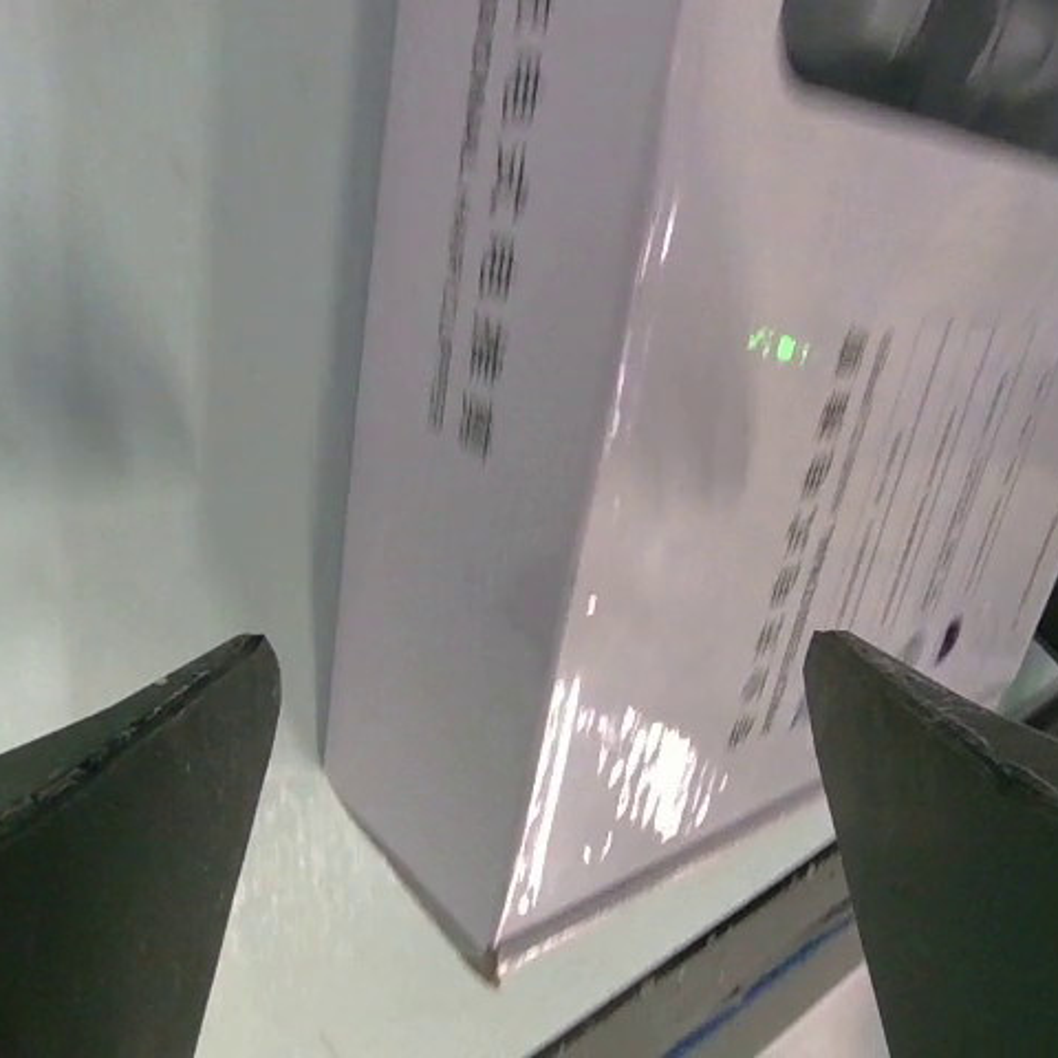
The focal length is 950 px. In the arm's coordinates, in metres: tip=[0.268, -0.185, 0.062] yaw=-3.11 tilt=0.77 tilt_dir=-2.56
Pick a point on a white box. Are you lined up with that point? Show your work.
White box: at (765, 309)
Going straight down, the gripper lands at: (538, 651)
Offset right in the image ~ 0.038 m
Offset up in the image ~ 0.049 m
Image right, in the arm's axes = (cos(yaw), sin(yaw)) = (cos(-3.11), sin(-3.11)) = (-1.000, -0.032)
Image up, in the arm's axes = (-sin(yaw), cos(yaw)) = (0.032, -1.000)
Move = offset right * image right + offset up * image up = 0.038 * (-1.000, -0.032) + 0.049 * (0.032, -1.000) = (-0.036, -0.050) m
New position = tip + move = (0.268, -0.185) + (-0.036, -0.050) = (0.232, -0.235) m
Length of the move = sqrt((-0.036)**2 + (-0.050)**2) = 0.062 m
Lined up (within 0.02 m)? 0.062 >= 0.02, so no
